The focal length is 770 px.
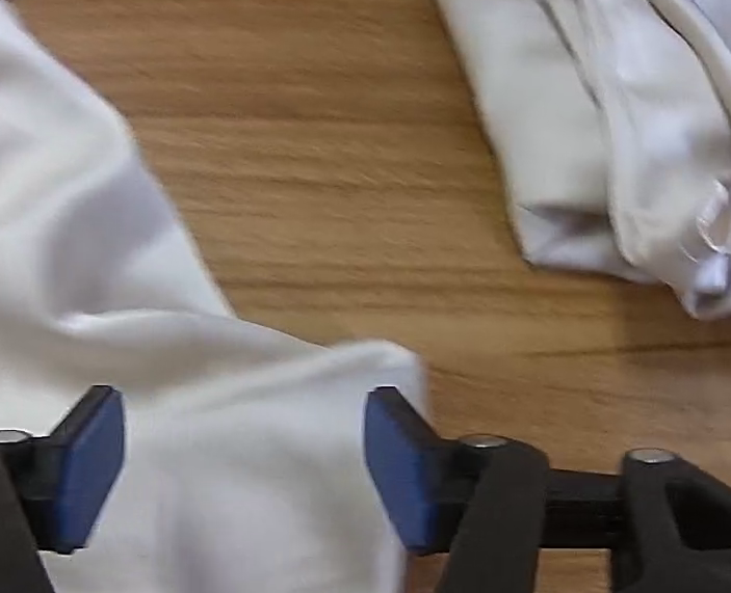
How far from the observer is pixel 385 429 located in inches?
4.61

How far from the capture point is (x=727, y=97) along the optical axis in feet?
0.90

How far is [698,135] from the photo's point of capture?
27.0 cm

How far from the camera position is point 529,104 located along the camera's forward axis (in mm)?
299

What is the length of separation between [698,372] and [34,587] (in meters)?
0.28

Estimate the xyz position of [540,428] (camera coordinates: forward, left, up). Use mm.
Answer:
(269, -63, -47)

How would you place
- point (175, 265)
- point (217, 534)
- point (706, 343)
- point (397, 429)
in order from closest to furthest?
point (397, 429)
point (217, 534)
point (175, 265)
point (706, 343)

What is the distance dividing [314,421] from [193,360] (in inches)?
1.63

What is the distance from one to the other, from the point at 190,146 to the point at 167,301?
0.07 m

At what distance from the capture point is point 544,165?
0.942ft

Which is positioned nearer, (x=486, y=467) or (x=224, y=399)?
(x=486, y=467)

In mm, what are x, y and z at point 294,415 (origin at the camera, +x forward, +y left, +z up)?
(234, 21, -37)

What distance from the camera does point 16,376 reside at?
8.84 inches

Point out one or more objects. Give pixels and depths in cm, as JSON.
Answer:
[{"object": "folded cream garment", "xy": [673, 104], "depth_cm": 27.4}]

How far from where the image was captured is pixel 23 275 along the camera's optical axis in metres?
0.22

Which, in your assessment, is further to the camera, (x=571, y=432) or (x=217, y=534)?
(x=571, y=432)

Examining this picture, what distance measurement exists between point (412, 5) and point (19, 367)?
0.24 metres

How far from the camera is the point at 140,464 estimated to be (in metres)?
0.22
